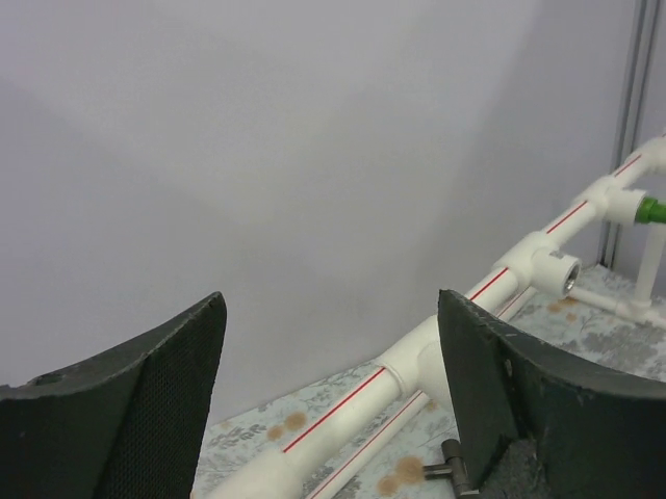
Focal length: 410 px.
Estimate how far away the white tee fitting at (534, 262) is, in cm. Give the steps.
True span ≈ 5.6 cm
Opposite edges: (515, 246), (569, 290)
Span in pixels = sqrt((569 - 515)^2 + (290 - 246)^2) = 70 px
Depth = focal length * true span / span in pixels = 410 * 5.6 / 70 = 32.8 cm
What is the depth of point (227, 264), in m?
0.635
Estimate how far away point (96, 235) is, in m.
0.547
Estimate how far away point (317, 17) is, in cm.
54.1
